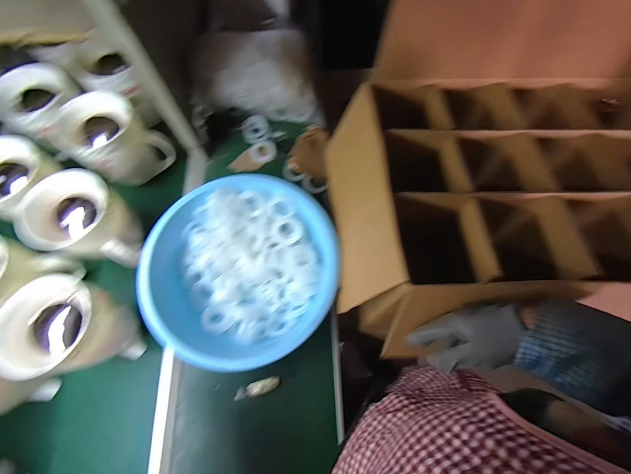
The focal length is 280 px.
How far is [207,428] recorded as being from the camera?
1.869ft

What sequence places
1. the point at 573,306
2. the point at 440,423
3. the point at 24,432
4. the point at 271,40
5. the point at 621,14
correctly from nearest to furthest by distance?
the point at 440,423 < the point at 573,306 < the point at 621,14 < the point at 24,432 < the point at 271,40

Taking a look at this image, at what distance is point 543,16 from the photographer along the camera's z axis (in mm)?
447

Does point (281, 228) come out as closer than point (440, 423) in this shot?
No

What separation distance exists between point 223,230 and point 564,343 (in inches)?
22.09

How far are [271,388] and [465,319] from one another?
1.384ft

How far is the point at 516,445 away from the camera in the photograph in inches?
8.30

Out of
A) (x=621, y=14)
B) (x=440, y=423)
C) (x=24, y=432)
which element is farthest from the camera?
(x=24, y=432)

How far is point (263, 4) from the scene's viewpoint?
0.864m

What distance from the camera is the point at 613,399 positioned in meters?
0.267

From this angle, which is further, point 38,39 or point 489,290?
point 38,39

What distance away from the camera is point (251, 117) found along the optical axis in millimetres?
794

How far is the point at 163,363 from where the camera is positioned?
0.591m

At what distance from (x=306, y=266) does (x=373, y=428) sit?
11.83 inches

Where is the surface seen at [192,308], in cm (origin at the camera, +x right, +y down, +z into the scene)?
(-25.5, 14.7, 58.1)

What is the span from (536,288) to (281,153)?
630 mm

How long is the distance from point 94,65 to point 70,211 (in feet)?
1.202

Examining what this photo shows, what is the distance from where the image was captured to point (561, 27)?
0.498 metres

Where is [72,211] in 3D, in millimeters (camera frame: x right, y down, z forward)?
(-483, -51, 559)

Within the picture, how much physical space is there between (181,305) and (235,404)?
0.760 feet

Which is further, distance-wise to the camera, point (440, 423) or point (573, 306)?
point (573, 306)

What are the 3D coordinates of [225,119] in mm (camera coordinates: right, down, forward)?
(-271, -356, 850)

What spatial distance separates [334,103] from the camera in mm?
884
